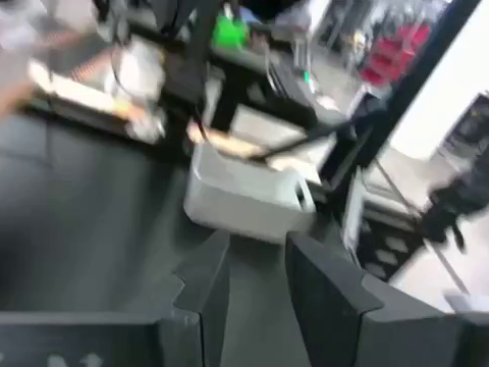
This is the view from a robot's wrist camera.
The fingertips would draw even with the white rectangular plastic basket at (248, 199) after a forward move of 0.35 m.
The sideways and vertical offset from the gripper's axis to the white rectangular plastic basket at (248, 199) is 0.02 m to the right and 0.12 m down.
